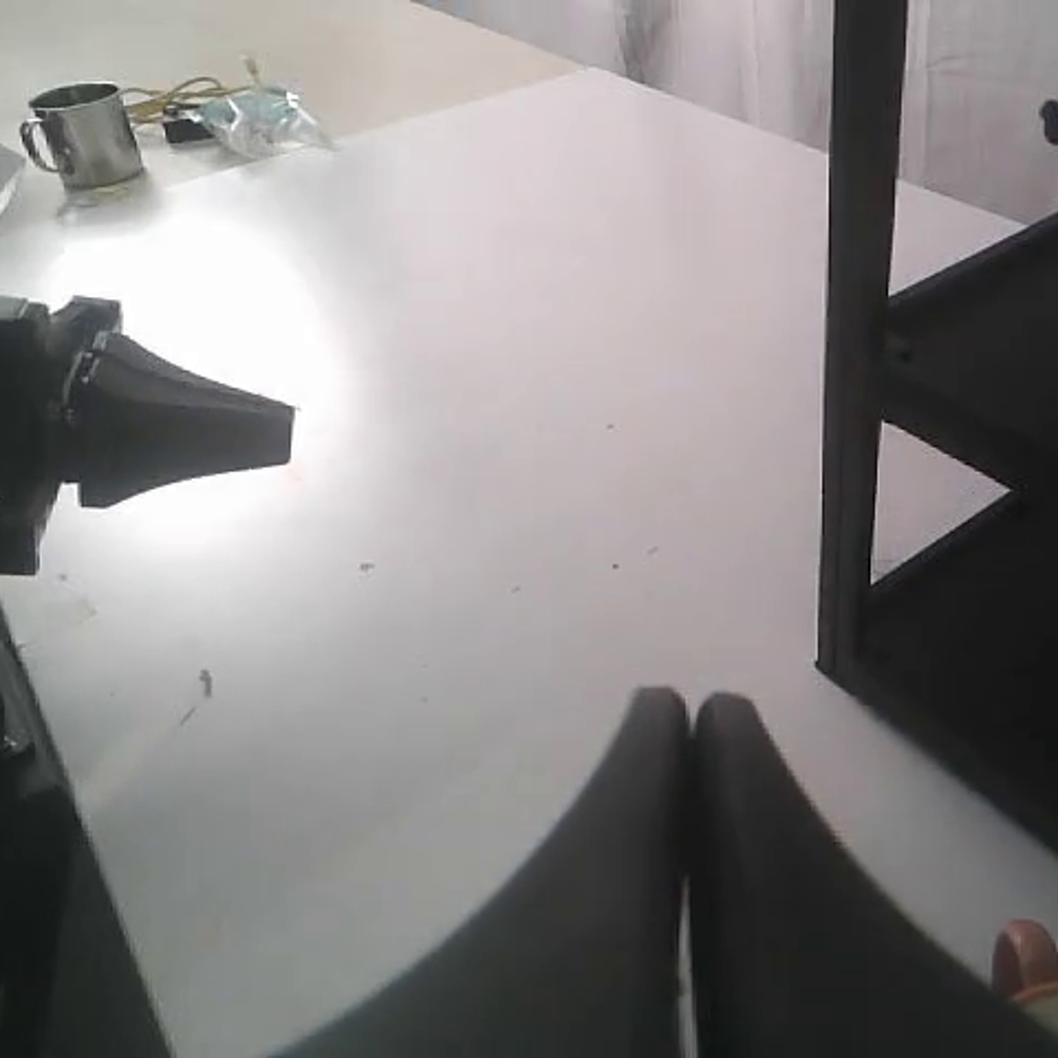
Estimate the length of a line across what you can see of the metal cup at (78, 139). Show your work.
Real size ≈ 11.4 cm
Opposite edges: (62, 88), (94, 191)
Size in the image = √((94 - 62)² + (191 - 88)²) = 108 px
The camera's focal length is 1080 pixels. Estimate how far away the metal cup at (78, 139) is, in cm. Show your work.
Distance = focal length × real size / size in the image = 1080 × 11.4 / 108 = 114.0 cm
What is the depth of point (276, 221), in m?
1.012
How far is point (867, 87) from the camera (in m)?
0.346
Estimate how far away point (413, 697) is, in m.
0.526
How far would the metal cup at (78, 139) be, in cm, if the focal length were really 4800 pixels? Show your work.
Distance = focal length × real size / size in the image = 4800 × 11.4 / 108 = 506.7 cm
